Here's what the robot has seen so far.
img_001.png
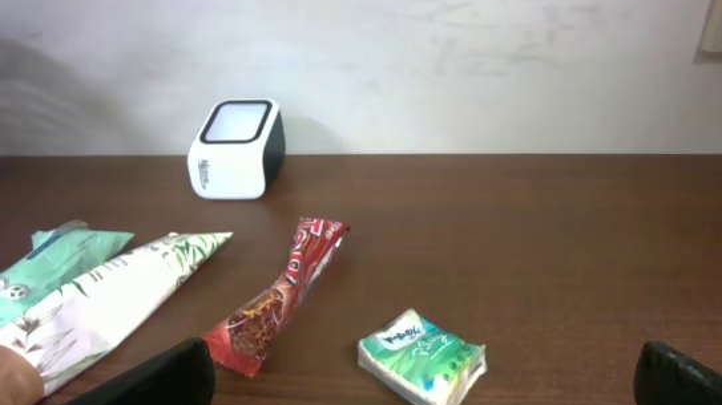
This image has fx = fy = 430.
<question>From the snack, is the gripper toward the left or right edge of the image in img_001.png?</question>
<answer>right</answer>
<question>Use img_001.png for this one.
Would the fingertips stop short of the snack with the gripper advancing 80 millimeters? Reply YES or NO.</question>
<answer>YES</answer>
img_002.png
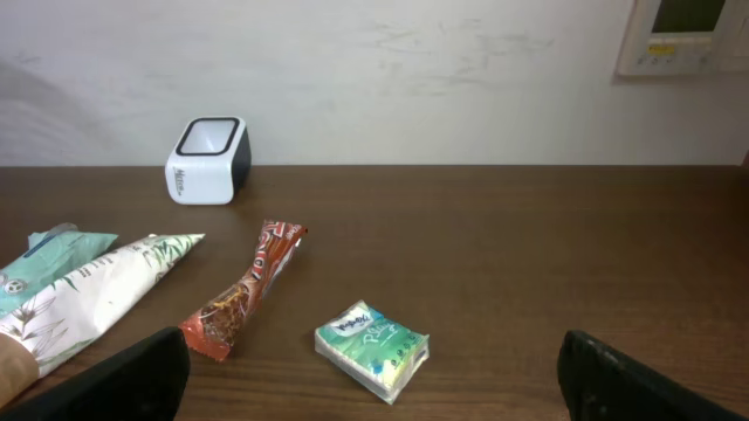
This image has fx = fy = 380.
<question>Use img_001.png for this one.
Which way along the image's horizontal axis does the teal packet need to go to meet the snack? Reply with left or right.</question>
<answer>left</answer>
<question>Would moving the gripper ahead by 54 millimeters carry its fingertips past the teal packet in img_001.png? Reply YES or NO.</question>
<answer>NO</answer>
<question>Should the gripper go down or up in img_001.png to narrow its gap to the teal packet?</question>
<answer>down</answer>
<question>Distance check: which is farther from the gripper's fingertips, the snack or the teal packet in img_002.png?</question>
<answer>snack</answer>
